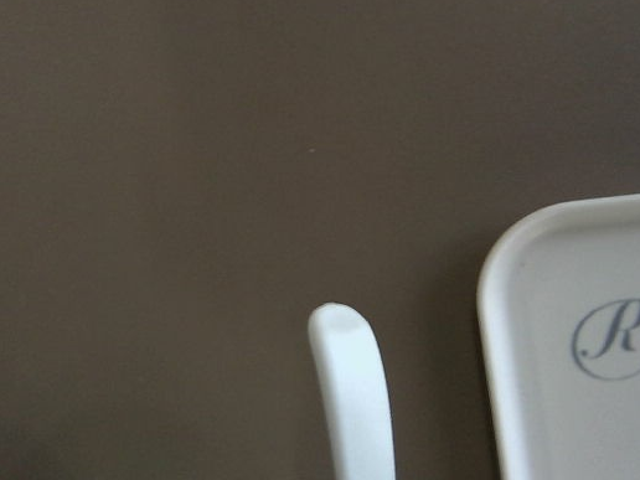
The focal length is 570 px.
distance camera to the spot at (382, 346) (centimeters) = 22.3
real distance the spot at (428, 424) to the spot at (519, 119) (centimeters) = 11.8
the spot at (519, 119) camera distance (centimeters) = 20.6
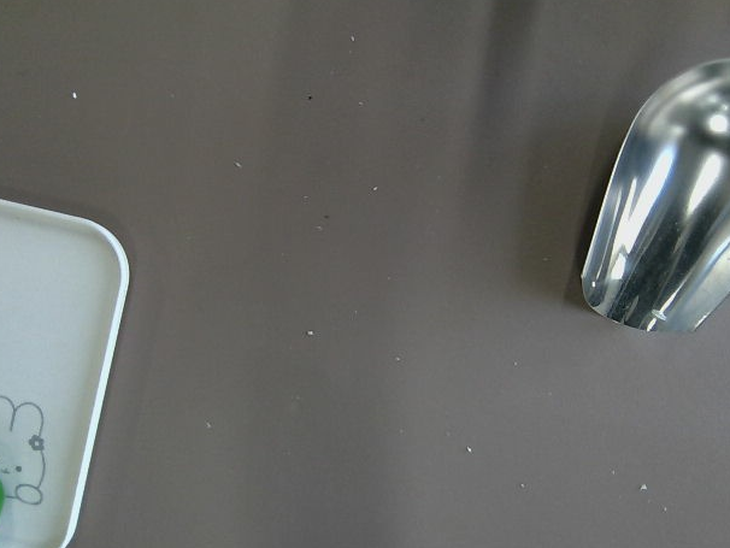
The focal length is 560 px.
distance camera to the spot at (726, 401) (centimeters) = 32.1
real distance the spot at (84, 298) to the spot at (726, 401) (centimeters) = 39.1
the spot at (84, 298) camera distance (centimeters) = 35.0
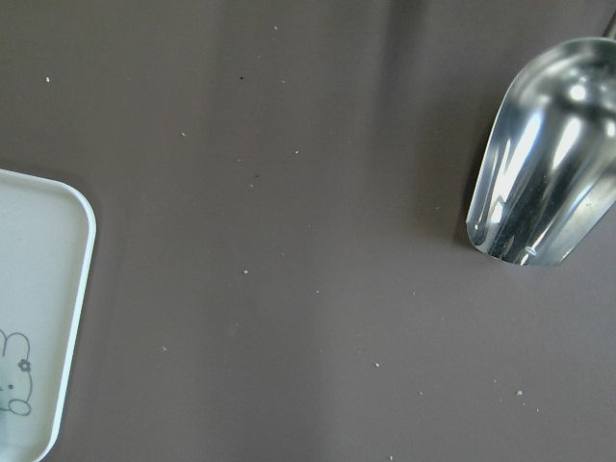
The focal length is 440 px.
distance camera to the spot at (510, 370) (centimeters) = 31.9
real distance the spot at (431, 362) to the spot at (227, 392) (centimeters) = 15.3
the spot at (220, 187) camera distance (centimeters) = 33.1
